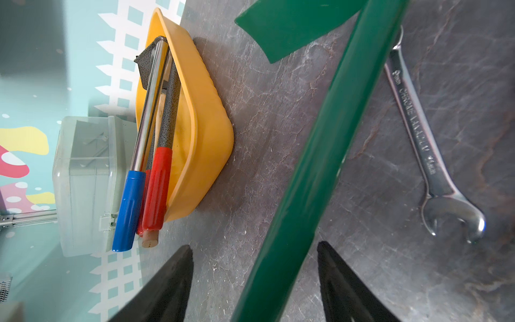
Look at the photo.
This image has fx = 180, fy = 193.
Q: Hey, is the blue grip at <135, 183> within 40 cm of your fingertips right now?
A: yes
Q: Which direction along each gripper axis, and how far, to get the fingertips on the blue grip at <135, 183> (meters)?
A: left 0.188 m, down 0.076 m and forward 0.172 m
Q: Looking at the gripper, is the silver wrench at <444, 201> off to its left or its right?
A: right
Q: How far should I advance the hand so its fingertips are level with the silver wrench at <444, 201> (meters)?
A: ~0.021 m
